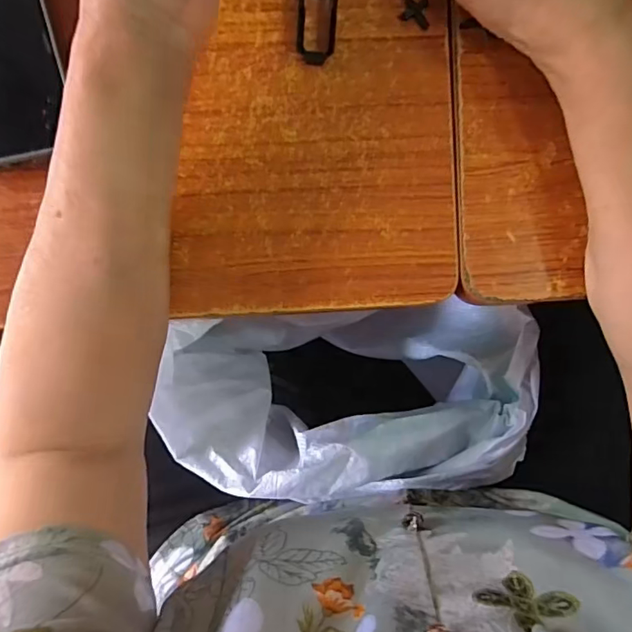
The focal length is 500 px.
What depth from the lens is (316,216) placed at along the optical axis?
316mm

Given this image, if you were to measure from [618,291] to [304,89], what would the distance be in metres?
0.221

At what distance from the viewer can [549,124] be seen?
31.9cm

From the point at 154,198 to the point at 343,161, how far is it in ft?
0.376

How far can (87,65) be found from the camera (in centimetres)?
24.3

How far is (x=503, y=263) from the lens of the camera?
31.3cm

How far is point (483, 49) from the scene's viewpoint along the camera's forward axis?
1.038 ft

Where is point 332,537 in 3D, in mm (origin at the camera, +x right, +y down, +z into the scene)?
(10, 127, 276)

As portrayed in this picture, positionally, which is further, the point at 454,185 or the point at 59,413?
the point at 454,185

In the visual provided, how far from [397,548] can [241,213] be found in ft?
0.705

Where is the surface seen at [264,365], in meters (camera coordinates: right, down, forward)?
(-0.053, 0.055, 0.537)

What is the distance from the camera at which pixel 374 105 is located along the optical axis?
1.040ft

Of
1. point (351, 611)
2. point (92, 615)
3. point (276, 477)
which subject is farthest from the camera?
point (276, 477)

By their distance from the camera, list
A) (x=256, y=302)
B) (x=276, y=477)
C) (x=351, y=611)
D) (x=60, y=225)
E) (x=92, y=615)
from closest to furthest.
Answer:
1. (x=92, y=615)
2. (x=351, y=611)
3. (x=60, y=225)
4. (x=256, y=302)
5. (x=276, y=477)

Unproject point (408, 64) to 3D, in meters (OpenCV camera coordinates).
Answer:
(0.056, -0.149, 0.318)

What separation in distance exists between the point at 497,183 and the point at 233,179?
16.1 cm

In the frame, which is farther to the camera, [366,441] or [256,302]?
[366,441]

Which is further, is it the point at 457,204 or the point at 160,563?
the point at 160,563

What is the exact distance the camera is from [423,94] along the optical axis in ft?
1.041

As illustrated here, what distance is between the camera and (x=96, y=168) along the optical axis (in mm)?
254

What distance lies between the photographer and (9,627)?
0.184 meters

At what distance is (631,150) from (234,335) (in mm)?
388

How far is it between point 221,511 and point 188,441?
2.50 inches
